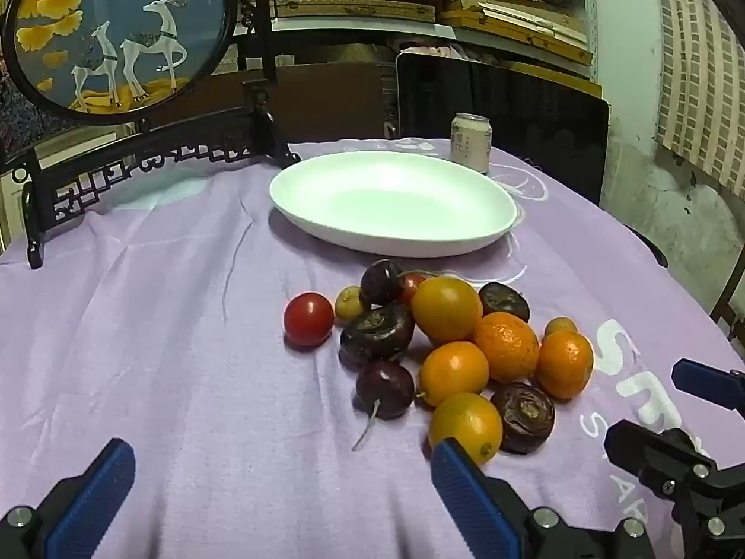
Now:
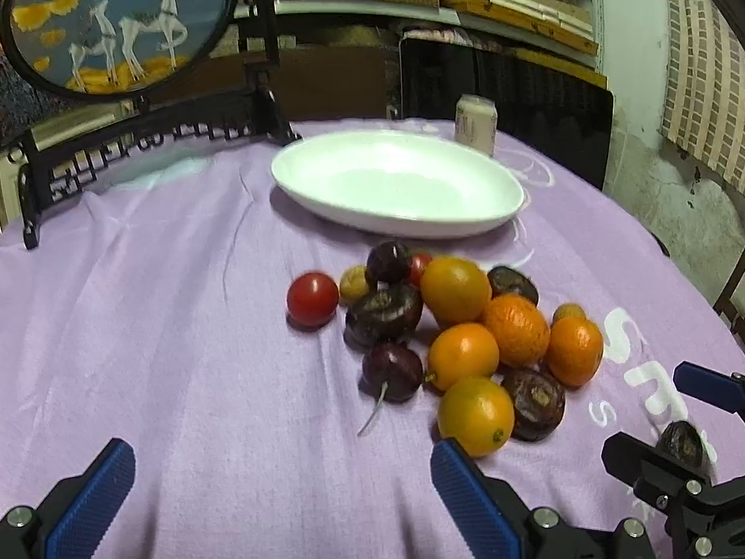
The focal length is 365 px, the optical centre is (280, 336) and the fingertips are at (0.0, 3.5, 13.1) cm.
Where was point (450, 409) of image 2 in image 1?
[440, 424]
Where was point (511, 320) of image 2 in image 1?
[500, 337]
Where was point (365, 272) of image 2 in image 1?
[359, 292]
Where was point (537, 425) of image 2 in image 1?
[526, 437]
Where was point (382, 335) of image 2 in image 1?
[375, 354]
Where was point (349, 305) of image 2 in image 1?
[344, 325]
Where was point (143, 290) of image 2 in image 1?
[145, 310]
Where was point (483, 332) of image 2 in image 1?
[473, 349]
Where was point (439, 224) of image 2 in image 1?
[432, 242]
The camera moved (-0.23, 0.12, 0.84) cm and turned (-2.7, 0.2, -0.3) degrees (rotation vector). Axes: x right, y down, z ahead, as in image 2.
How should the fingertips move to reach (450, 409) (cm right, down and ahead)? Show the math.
Match in image 1: (440, 424)
Lens distortion: significant, but it mostly cancels in the depth
With the camera's turn undone = (440, 424) rotated by (2.7, -0.2, 0.3) degrees = (436, 407)
Shift in x = 436 − 450 = -14 px
Pixels from centre = 436 − 280 = 156 px
Depth = (focal length × move right − pixels from centre × move ahead) ÷ shift = (365 × (-0.23) − 156 × 0.84) ÷ (-14) = (-83.95 − 131.04) ÷ (-14) = -214.99 ÷ (-14) = 15.4 cm
Right of the camera ≈ 7.9 cm
Down from the camera ≈ 3.4 cm
From the fingertips = (right, down, depth) − fingertips = (7.9, 3.4, 15.4) − (0.0, 3.5, 13.1) = (7.9, -0.1, 2.3) cm
Would closing now pinch that exact spot? no
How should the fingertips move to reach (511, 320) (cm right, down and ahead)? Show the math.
Match in image 1: (500, 337)
Lens distortion: too large to triangulate
Depth by eye ≈ 16.7 cm
Right of the camera ≈ 12.4 cm
Down from the camera ≈ -0.9 cm
From the fingertips = (right, down, depth) − fingertips = (12.4, -0.9, 16.7) − (0.0, 3.5, 13.1) = (12.4, -4.4, 3.6) cm
Would closing now pinch that exact spot? no
